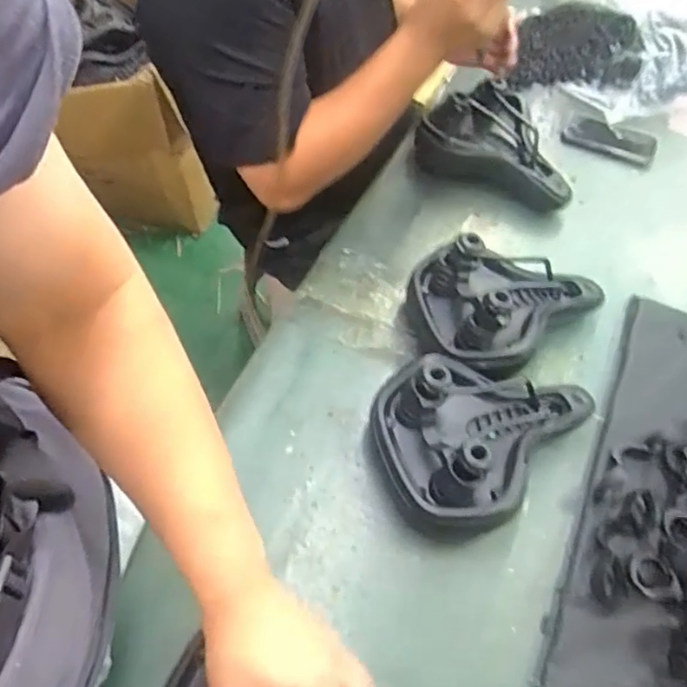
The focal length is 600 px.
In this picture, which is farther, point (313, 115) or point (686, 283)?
point (686, 283)

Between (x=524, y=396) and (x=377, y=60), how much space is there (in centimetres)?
45.0

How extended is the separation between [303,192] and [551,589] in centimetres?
56.8

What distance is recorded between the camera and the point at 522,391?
658 mm

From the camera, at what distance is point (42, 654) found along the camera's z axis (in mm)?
316

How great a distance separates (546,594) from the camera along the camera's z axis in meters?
0.60

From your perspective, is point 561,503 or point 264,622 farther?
point 561,503

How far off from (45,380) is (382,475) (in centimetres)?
39.6

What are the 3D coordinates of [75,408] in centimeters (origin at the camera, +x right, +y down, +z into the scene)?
(-15.6, 3.8, 35.0)

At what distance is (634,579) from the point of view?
1.844ft

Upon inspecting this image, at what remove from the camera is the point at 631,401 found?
708mm

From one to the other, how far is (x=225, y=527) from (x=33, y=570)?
116 millimetres

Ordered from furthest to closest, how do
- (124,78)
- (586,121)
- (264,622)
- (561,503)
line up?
(124,78) > (586,121) > (561,503) > (264,622)

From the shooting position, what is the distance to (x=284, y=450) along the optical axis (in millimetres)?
667

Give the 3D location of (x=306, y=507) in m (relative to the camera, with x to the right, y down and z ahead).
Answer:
(-0.039, 0.175, 0.638)

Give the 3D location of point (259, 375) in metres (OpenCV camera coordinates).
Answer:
(-0.099, 0.038, 0.714)

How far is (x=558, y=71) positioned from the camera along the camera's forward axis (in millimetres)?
1114

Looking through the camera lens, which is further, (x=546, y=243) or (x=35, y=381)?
(x=546, y=243)

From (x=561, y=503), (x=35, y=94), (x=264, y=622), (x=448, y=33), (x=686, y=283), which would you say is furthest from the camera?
(x=686, y=283)

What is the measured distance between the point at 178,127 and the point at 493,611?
1.40 metres

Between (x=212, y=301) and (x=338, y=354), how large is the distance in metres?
1.10

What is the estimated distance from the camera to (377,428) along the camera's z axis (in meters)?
0.65

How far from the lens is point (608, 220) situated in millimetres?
904
